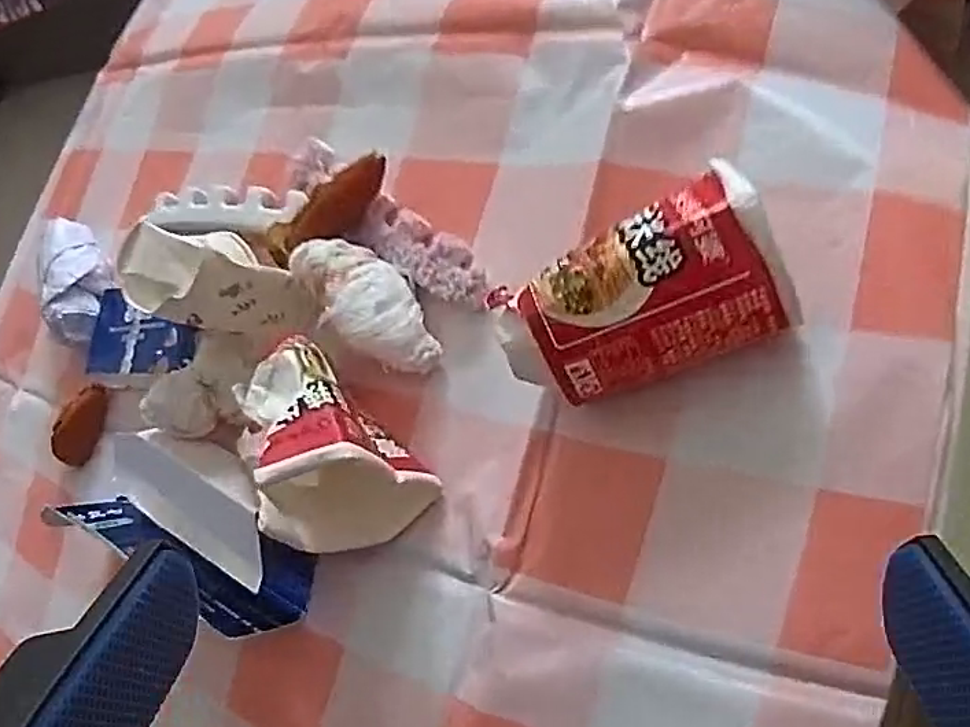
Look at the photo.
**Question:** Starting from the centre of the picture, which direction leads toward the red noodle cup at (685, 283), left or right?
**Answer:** right

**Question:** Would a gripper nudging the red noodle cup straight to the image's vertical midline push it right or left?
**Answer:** left

